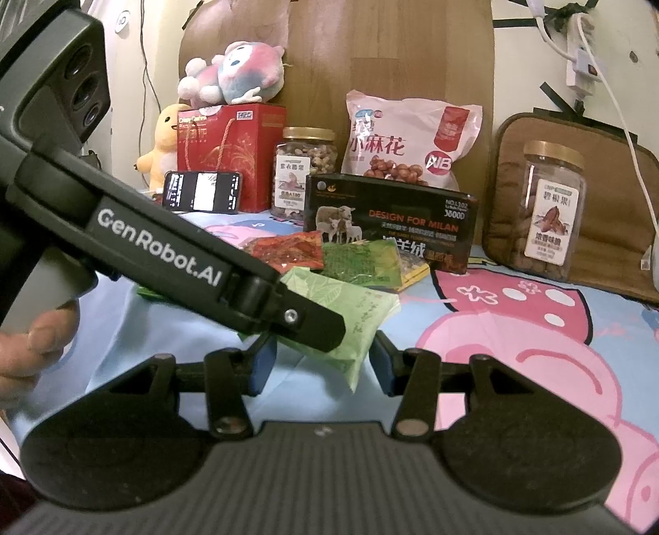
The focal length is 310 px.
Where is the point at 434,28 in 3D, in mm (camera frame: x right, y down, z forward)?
(202, -425, 401)

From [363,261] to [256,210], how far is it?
0.317m

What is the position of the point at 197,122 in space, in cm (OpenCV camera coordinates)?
(-24.1, -27.6, 51.5)

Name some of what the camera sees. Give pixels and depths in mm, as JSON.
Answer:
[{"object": "red gift box", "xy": [231, 144], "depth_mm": 502}, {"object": "phone", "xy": [202, 191], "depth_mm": 516}]

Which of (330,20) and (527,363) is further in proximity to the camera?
(330,20)

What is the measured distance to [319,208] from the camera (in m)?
0.365

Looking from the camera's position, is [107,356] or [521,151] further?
[521,151]

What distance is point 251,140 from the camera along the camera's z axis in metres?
0.488

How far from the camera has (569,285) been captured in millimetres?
301

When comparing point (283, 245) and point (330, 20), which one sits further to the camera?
point (330, 20)

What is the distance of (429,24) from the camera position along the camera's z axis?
401 millimetres

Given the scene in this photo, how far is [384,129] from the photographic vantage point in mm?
457

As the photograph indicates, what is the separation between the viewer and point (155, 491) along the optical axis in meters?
0.035

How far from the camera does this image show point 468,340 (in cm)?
20.0

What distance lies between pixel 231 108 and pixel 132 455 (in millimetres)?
552

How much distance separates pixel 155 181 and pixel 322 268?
0.548 metres

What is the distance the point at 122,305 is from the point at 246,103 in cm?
41.2

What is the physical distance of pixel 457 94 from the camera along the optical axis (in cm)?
43.5
